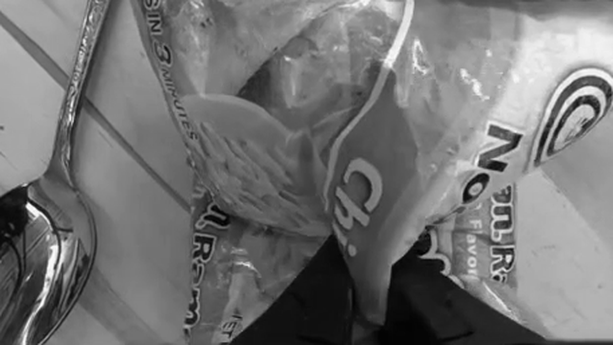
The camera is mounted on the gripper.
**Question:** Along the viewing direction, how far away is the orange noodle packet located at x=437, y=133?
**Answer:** I'd estimate 2.8 in.

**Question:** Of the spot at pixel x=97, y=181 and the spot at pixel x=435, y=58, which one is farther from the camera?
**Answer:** The spot at pixel x=97, y=181 is more distant.

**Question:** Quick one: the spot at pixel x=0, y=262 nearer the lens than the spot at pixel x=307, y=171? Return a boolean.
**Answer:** False

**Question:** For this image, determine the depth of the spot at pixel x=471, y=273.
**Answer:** Looks like 3.7 in.

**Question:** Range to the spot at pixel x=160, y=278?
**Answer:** Around 5.3 in.

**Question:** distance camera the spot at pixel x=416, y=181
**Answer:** Roughly 2.9 in.

